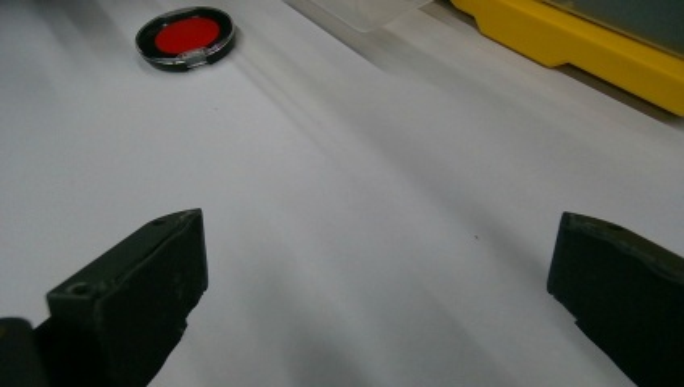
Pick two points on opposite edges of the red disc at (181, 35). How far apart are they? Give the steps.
Actual size ≈ 4.1 cm
Opposite edges: (155, 43), (219, 26)
Apparent size = √((219 − 155)² + (43 − 26)²) = 66 px
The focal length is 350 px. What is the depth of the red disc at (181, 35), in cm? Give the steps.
Distance = focal length × actual size / apparent size = 350 × 4.1 / 66 = 21.7 cm
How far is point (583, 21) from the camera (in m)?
0.19
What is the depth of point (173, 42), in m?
0.22
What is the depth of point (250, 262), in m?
0.14
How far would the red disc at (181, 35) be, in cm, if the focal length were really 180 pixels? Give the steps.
Distance = focal length × actual size / apparent size = 180 × 4.1 / 66 = 11.2 cm
